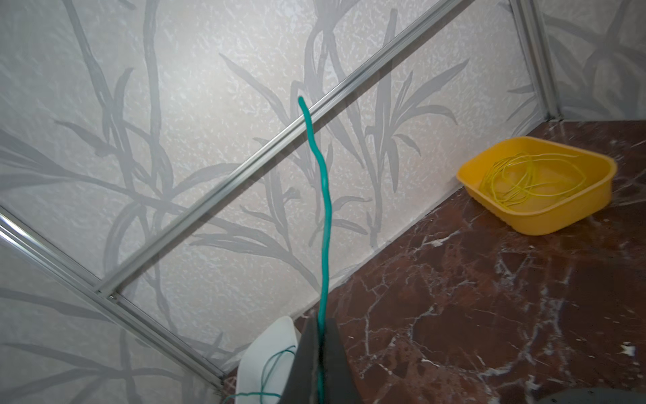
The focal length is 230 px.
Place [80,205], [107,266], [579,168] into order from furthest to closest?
[107,266] → [80,205] → [579,168]

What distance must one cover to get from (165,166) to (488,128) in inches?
33.42

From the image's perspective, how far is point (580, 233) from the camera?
37.0 cm

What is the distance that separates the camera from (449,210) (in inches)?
23.15

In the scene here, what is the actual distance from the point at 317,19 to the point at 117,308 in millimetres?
794

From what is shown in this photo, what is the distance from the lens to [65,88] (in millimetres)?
450

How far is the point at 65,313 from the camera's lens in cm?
48.9

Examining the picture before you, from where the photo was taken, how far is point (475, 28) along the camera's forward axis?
56.4 centimetres

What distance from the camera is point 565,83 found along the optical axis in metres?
0.586

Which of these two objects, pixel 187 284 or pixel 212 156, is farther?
pixel 187 284

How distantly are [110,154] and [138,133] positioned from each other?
0.075 meters

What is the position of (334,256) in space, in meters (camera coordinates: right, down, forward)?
(0.037, 0.149, 0.660)

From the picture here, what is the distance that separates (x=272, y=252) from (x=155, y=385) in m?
0.399

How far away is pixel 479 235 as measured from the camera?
0.479m

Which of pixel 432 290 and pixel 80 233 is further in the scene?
pixel 80 233

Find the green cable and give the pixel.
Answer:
(327, 216)

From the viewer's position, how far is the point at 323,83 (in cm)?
53.7

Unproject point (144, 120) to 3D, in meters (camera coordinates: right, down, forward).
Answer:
(-0.385, -0.164, 0.490)
